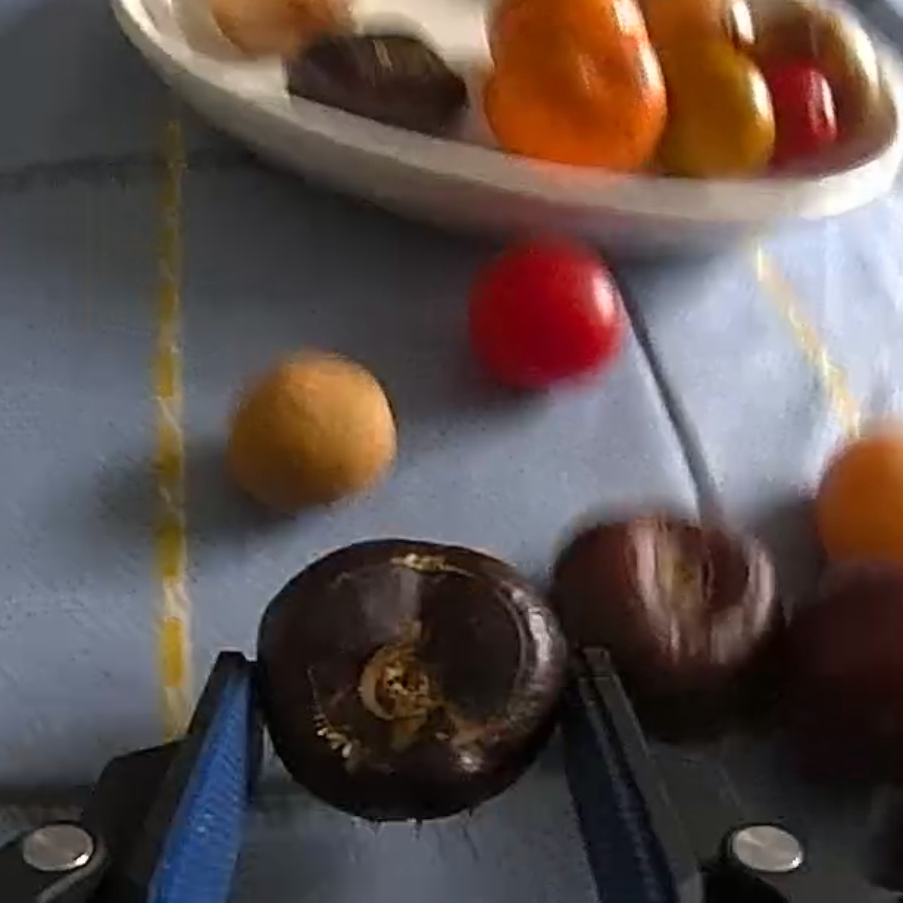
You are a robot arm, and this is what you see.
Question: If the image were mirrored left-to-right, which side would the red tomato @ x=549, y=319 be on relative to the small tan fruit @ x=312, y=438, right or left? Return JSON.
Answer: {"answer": "left"}

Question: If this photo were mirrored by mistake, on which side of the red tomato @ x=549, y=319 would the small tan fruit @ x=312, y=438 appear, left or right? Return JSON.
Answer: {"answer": "right"}

